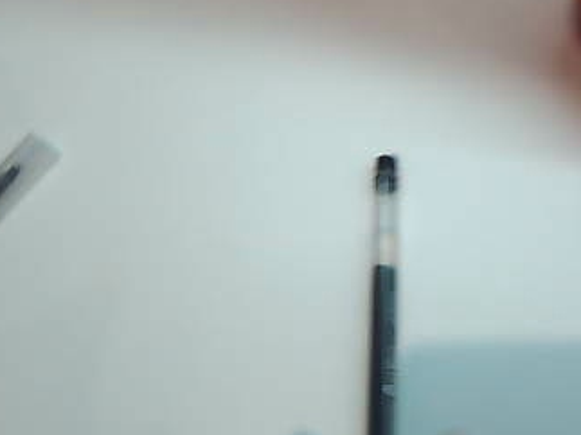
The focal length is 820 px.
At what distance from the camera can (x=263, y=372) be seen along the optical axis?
244mm

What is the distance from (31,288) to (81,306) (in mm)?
21

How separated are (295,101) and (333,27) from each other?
3.2 cm

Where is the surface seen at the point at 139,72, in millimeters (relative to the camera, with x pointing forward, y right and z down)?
(302, -56, -54)

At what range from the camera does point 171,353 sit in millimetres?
253

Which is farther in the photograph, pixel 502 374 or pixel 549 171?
pixel 549 171

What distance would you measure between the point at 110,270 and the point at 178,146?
0.160 feet

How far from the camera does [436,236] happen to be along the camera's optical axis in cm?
24.8

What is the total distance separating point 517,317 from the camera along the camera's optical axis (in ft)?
0.763

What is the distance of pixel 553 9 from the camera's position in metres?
0.272

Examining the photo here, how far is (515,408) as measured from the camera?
0.223 metres

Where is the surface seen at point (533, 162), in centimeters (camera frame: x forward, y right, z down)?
(25.1, 7.5, -1.7)

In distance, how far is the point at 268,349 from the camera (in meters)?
0.246

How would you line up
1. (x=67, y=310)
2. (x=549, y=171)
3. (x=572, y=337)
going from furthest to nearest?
(x=67, y=310)
(x=549, y=171)
(x=572, y=337)

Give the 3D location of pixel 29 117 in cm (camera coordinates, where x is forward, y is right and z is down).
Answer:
(30.6, -9.7, -3.7)

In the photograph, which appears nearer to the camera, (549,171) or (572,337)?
(572,337)

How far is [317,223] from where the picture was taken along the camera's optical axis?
26.0 centimetres

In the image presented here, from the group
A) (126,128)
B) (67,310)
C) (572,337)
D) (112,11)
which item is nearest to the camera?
(572,337)

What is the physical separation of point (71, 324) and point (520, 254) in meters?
0.143

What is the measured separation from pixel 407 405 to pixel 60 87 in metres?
0.175

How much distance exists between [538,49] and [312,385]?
5.18 inches

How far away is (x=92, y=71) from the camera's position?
0.308 m

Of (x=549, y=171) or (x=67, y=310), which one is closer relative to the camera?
(x=549, y=171)
